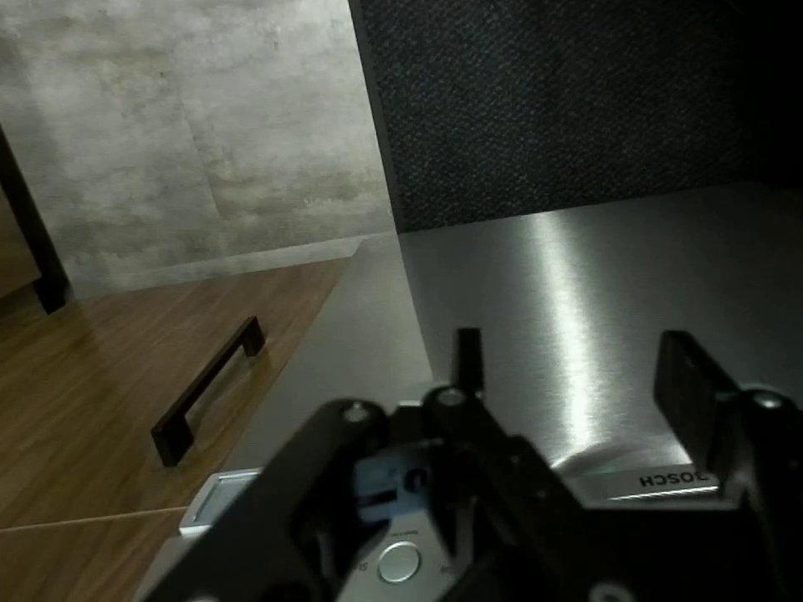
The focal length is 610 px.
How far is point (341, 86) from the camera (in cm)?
94.3
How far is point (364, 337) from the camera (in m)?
0.597
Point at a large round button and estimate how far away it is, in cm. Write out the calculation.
Pixel: (398, 561)
Opposite edges: (378, 562), (420, 562)
Apparent span = 420 - 378 = 42 px
Real span ≈ 2.1 cm
Depth = focal length · real span / apparent span = 610 · 2.1 / 42 = 30.5 cm
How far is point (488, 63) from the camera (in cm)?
92.1
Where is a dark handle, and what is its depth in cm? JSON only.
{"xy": [171, 433], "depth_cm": 47.3}
